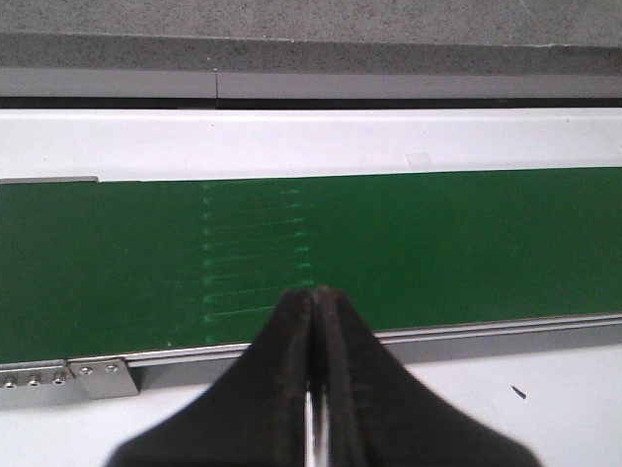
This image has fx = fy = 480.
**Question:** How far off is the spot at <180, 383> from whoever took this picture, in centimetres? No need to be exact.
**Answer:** Somewhere near 38 centimetres.

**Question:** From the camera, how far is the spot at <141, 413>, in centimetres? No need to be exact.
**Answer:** Close to 36 centimetres.

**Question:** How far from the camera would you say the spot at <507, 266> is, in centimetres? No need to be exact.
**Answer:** Approximately 39 centimetres.

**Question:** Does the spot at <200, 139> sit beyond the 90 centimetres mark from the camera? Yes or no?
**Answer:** No.

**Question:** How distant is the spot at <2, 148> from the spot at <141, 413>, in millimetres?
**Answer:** I get 313 millimetres.

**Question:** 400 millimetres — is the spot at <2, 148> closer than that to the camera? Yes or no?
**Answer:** No.

